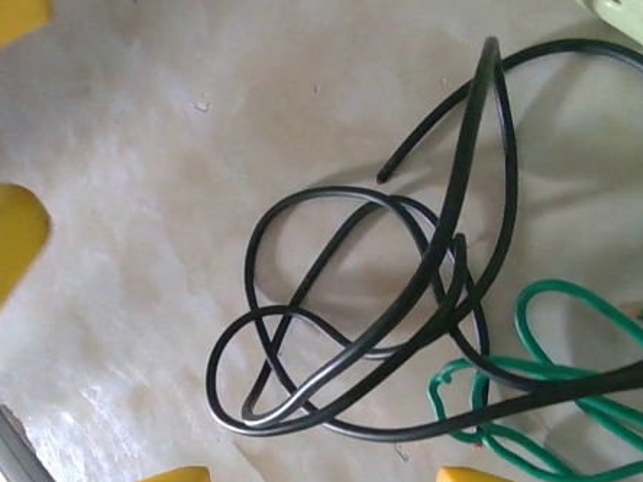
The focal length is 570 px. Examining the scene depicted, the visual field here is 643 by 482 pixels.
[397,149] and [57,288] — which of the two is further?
[57,288]

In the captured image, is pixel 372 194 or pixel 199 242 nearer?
pixel 372 194

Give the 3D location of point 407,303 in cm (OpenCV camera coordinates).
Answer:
(1.9, 1.4, 12.6)

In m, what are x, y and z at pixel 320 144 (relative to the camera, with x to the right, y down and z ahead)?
(0.000, -0.031, 0.186)

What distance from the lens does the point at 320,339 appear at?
18.3 centimetres

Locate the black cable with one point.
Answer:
[480,145]

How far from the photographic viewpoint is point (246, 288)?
19.4 cm

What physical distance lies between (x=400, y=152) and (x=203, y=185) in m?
0.077

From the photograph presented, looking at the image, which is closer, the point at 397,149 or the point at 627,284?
the point at 627,284

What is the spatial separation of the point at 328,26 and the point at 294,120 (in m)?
0.031

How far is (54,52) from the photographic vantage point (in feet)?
0.834

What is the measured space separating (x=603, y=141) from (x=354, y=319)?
85 millimetres

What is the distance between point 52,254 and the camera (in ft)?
0.821

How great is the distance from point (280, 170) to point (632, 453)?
13.2cm

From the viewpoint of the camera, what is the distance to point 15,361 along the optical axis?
0.857ft

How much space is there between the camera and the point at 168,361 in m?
0.215

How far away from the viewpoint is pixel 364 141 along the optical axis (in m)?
0.179

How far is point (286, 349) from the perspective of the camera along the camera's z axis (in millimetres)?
190
